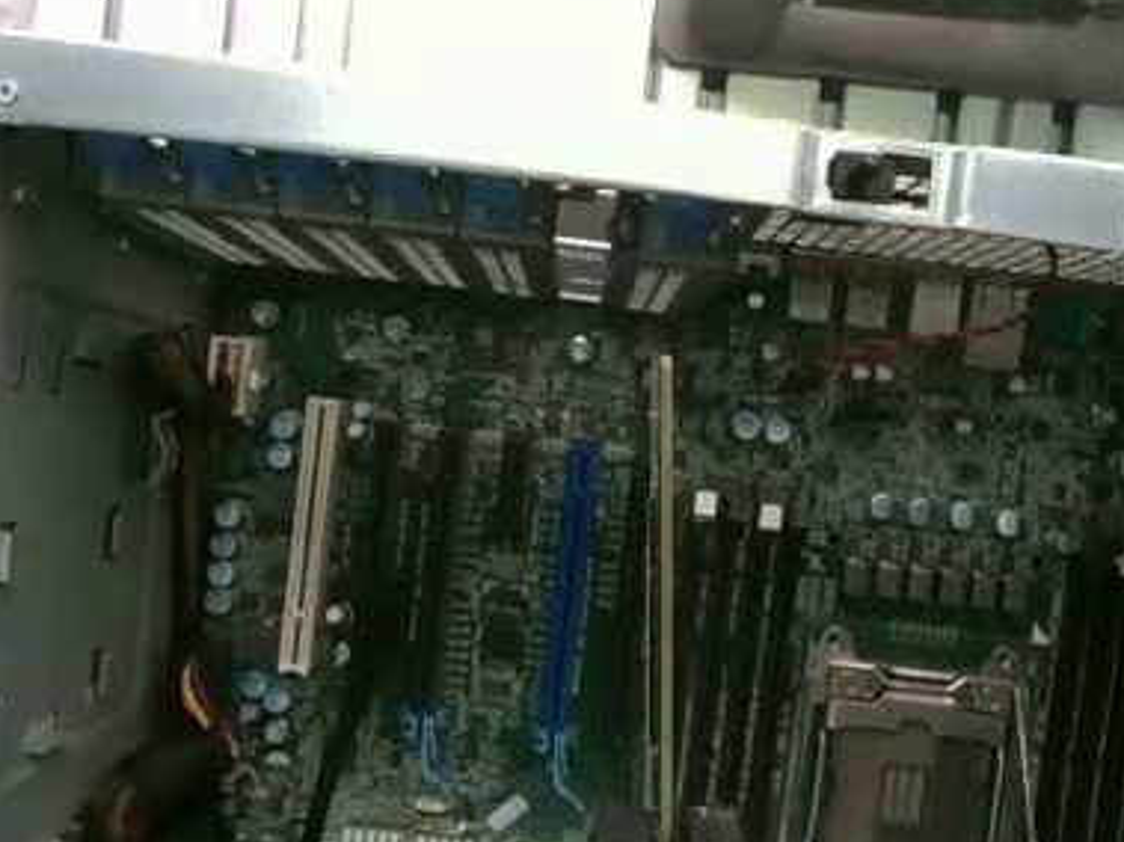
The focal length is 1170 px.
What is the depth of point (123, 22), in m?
0.382
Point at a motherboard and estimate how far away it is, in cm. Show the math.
Location: (556, 564)
Edges: (206, 634), (1066, 625)
Size in the image = √((1066 - 206)² + (634 - 625)²) = 860 px
Physical size ≈ 27.7 cm
Depth = focal length · physical size / size in the image = 1170 · 27.7 / 860 = 37.7 cm
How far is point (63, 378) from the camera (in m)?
0.272
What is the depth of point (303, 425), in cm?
36.9
